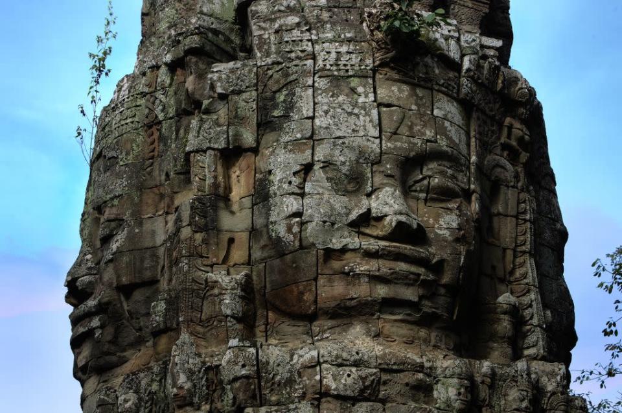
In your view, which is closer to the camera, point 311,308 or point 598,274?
point 311,308

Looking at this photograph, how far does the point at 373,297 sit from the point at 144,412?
3.07m

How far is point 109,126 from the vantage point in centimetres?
2283

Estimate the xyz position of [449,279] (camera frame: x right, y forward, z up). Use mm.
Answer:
(1609, 20078, -847)

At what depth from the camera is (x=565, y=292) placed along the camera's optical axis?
73.0 ft

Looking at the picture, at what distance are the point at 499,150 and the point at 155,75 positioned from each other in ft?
14.9

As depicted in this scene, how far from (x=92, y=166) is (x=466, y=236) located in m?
5.60

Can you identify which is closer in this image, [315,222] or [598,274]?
[315,222]

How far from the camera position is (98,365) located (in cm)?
2162

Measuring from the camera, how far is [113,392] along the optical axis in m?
20.9

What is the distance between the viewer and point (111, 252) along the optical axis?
2167 centimetres

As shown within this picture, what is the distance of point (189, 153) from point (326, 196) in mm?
1942

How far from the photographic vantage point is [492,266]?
21.2 metres

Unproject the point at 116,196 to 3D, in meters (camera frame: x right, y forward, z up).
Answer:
(-2.47, 22.11, 0.12)

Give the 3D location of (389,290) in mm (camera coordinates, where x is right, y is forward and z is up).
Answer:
(891, 19625, -946)

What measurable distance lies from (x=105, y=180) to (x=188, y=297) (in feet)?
9.78

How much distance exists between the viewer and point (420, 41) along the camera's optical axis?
20922 mm

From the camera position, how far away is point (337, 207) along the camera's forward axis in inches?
787

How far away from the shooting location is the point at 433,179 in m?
20.5

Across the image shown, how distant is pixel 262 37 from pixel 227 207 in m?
2.17

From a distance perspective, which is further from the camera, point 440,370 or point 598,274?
point 598,274
